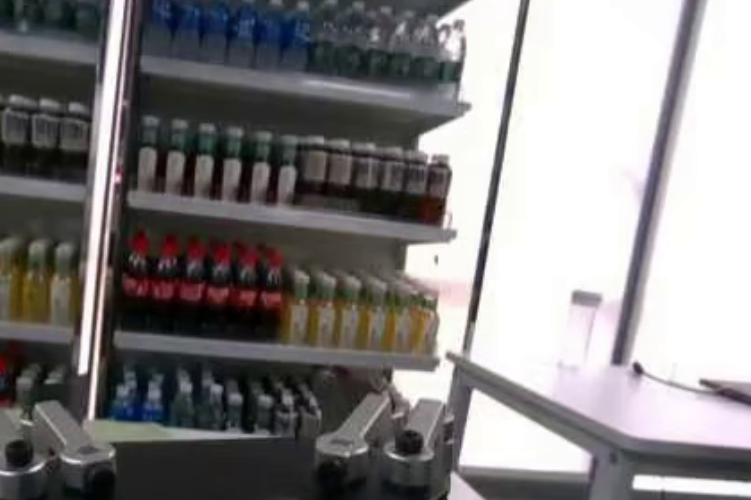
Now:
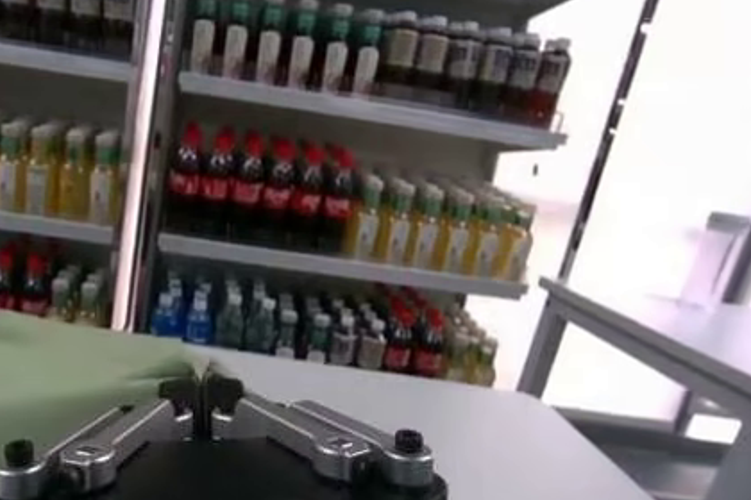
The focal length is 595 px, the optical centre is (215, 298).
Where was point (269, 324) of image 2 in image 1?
[217, 408]
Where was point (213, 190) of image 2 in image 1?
[161, 290]
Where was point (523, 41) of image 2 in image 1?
[412, 158]
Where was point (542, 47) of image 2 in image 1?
[429, 161]
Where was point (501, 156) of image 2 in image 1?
[408, 248]
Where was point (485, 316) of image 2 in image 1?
[407, 388]
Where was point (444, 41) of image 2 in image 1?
[348, 159]
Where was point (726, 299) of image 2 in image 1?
[615, 361]
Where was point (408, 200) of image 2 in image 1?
[331, 291]
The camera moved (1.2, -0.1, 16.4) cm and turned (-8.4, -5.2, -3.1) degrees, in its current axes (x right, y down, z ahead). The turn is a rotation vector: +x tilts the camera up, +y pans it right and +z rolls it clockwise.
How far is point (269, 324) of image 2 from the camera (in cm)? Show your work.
Match in image 1: (217, 408)
Lens distortion: small
Corrected for the turn = (217, 408) rotated by (8.4, 5.2, 3.1) degrees = (267, 321)
Disparity in y = 321 - 324 = -3 px, too small to triangulate
Depth by eye ≈ 140.3 cm
